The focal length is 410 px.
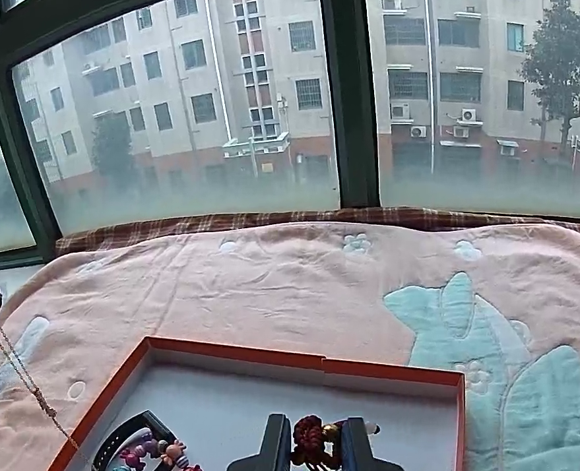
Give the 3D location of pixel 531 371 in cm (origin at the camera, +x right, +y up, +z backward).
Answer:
(21.7, -11.3, -30.3)

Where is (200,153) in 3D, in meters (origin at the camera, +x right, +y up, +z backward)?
(-0.141, 0.135, -0.634)

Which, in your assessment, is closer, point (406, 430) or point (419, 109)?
point (406, 430)

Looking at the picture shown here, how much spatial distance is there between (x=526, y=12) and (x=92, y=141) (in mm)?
706

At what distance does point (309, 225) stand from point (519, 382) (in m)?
0.358

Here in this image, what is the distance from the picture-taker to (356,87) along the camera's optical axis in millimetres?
518

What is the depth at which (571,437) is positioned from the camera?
23.1cm

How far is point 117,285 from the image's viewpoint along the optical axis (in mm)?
542

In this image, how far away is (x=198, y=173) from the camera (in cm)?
65.1

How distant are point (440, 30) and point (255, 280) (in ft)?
1.364

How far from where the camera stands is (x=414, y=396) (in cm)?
30.0

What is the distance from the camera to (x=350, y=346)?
1.223 ft

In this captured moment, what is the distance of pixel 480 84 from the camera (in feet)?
1.637

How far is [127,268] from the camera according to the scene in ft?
1.886

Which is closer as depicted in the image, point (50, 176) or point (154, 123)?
point (154, 123)

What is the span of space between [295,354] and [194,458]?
121mm

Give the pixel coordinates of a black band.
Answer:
(117, 446)

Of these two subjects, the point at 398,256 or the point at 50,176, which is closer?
the point at 398,256

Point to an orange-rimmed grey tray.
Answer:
(454, 423)

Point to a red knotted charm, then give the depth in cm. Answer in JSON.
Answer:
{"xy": [309, 436], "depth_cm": 11.6}
